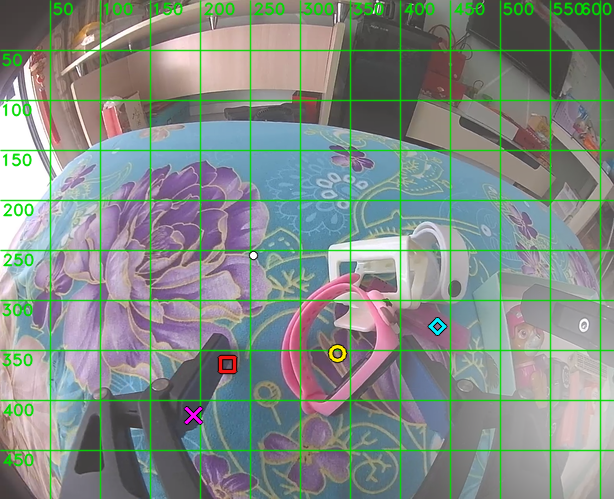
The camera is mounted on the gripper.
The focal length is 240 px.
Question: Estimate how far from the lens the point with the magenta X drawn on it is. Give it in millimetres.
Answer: 65 mm

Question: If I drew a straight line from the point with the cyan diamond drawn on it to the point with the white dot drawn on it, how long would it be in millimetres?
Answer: 127 mm

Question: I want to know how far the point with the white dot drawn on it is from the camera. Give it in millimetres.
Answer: 150 mm

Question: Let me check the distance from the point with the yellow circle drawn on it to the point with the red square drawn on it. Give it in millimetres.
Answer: 60 mm

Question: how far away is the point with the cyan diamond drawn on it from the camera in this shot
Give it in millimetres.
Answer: 132 mm

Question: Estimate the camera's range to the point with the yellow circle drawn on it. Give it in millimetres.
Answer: 126 mm

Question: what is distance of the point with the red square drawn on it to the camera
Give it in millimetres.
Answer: 107 mm

